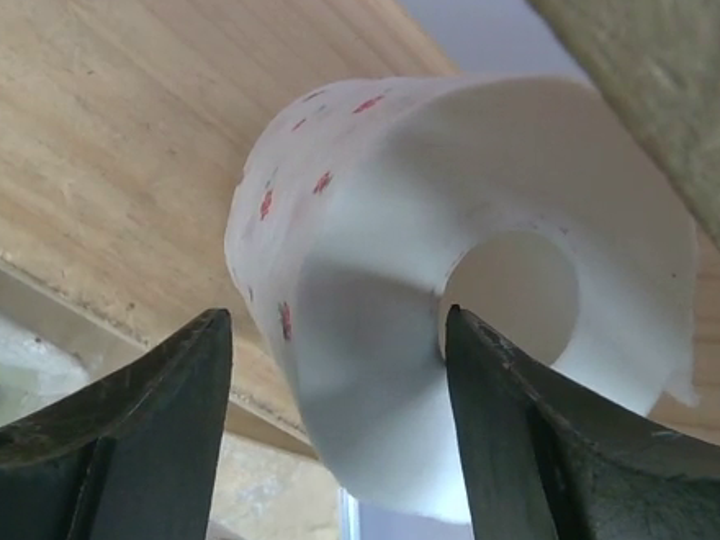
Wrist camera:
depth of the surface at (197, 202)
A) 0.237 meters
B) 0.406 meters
A)

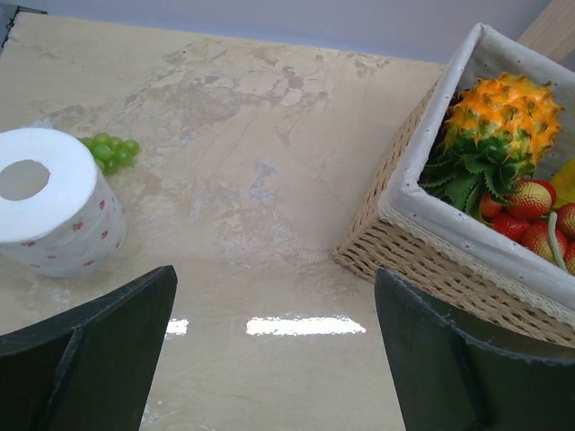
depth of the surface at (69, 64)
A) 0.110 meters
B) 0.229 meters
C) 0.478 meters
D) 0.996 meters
C)

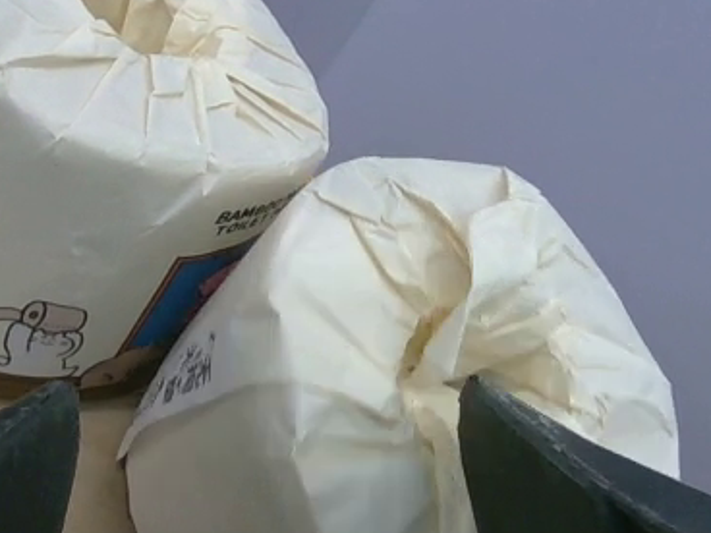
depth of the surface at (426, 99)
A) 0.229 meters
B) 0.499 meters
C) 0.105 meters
B)

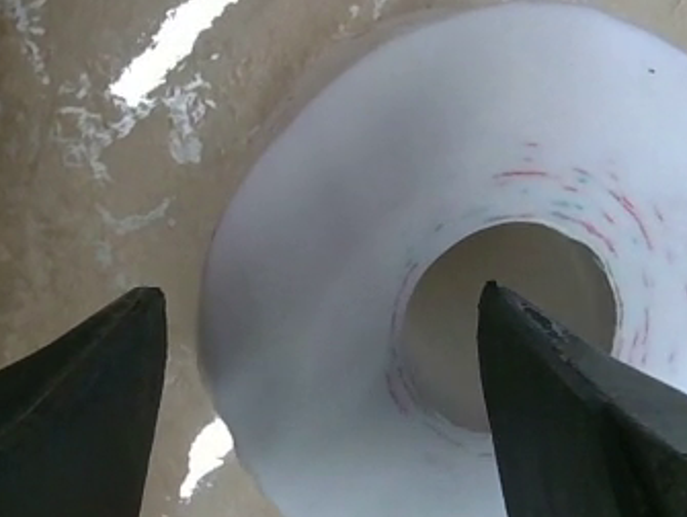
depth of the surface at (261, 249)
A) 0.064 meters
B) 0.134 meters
B)

